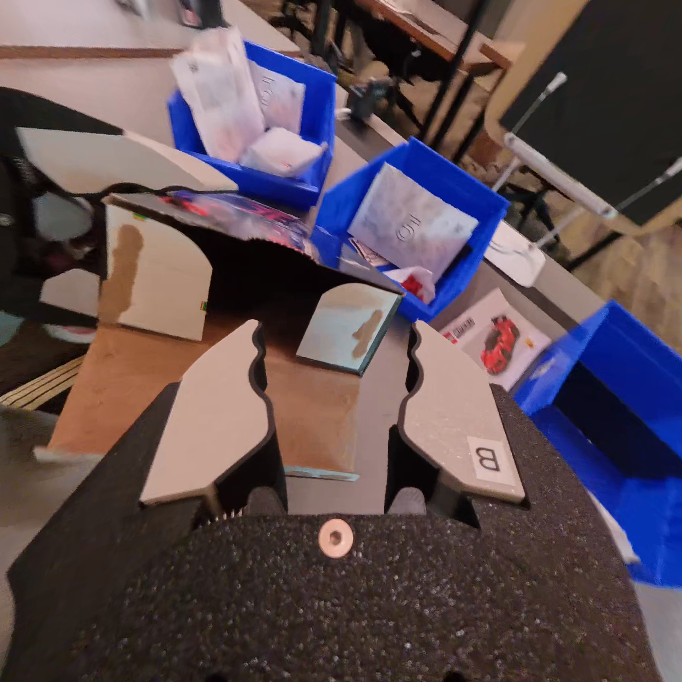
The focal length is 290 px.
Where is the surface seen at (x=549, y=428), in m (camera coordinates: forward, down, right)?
(0.410, 0.125, 0.298)

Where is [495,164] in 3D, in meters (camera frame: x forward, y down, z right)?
(2.586, -1.591, 1.398)

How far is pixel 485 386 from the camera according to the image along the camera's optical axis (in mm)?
89

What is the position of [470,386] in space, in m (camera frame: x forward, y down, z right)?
(0.089, 0.014, 0.040)

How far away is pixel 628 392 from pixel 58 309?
711 mm

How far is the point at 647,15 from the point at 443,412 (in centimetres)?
63.8

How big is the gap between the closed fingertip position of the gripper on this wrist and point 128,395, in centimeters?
10.1

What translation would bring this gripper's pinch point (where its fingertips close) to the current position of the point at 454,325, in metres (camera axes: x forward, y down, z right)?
(0.300, -0.015, 0.177)

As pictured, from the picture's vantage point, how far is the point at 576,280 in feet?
2.098

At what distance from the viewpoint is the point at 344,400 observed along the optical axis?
6.70 inches

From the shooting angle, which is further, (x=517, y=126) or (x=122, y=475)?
(x=517, y=126)

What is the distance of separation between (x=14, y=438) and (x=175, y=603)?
0.340 metres

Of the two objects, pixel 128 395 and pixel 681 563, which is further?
pixel 681 563

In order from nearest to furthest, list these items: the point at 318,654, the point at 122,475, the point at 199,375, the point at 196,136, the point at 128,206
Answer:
the point at 318,654
the point at 122,475
the point at 199,375
the point at 128,206
the point at 196,136

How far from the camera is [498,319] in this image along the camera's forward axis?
0.485 metres

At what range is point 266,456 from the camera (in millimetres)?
71

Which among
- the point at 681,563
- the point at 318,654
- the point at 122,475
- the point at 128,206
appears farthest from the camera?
the point at 681,563

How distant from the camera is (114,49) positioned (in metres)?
0.535

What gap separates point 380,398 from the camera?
1.173ft

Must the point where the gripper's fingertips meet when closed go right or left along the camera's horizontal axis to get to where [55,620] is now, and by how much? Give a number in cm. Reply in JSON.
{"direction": "left", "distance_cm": 4.2}

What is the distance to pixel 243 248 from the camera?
0.445ft

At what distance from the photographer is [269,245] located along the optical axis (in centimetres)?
13.9

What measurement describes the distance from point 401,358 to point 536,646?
0.363 metres

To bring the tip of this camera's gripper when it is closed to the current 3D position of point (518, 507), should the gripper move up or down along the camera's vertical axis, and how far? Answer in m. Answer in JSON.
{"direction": "down", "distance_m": 0.043}

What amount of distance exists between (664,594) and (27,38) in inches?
47.77

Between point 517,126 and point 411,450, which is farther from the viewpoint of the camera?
point 517,126

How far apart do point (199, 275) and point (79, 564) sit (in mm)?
109
